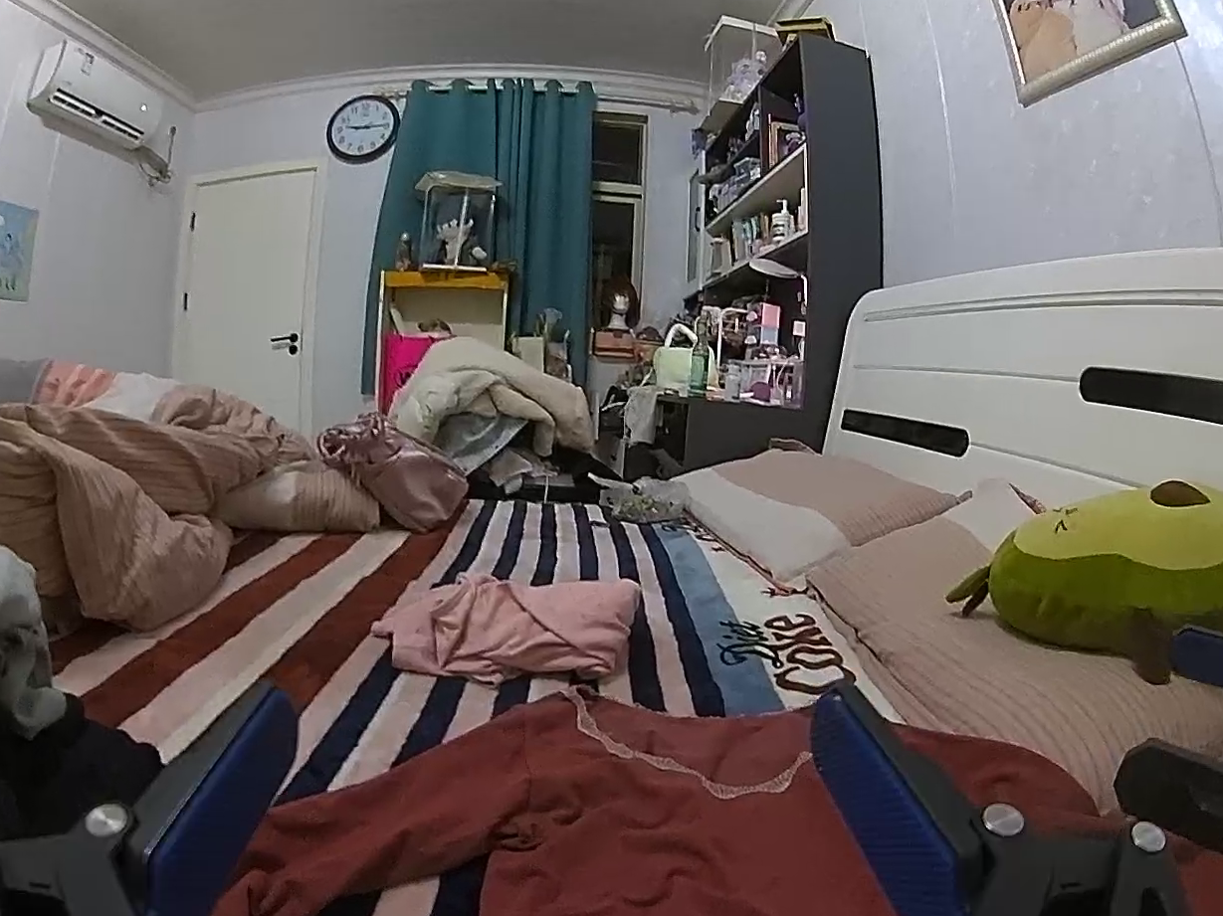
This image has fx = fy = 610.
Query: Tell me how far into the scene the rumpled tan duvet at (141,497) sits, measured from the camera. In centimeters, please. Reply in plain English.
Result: Looking through the camera, the rumpled tan duvet at (141,497) is about 64.1 centimeters away.
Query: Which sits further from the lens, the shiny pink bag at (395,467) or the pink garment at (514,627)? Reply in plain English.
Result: Of the pair the pink garment at (514,627) and the shiny pink bag at (395,467), the one farther out is the shiny pink bag.
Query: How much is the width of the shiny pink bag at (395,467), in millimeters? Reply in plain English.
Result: To fit around the shiny pink bag at (395,467), the fingers should spread 134 millimeters.
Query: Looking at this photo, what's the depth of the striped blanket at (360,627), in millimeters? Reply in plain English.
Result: The estimated depth of the striped blanket at (360,627) from the camera is 724 millimeters.
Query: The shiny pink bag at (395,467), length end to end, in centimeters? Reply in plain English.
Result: Along its longest axis, the shiny pink bag at (395,467) measures 28.7 centimeters.
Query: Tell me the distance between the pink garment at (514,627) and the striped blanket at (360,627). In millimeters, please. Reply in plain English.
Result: As the crow flies, the pink garment at (514,627) to the striped blanket at (360,627) is 207 millimeters.
